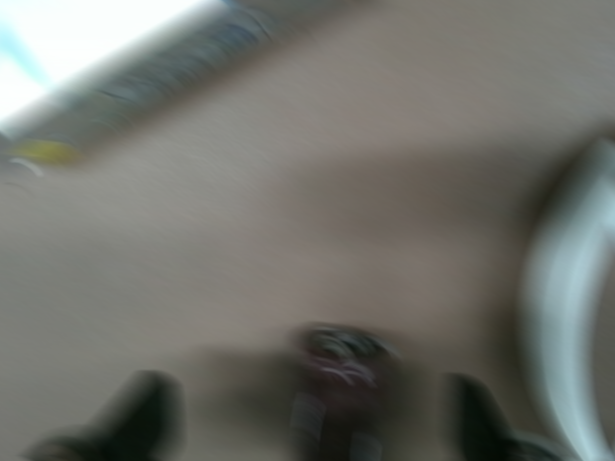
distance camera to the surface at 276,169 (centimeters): 16.3
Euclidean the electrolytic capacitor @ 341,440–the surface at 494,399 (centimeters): 5.9
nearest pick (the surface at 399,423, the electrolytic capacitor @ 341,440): electrolytic capacitor @ 341,440
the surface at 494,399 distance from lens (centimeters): 16.2
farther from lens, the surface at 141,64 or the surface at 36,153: surface at 36,153
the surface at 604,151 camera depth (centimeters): 14.7
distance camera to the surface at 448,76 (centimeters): 15.2
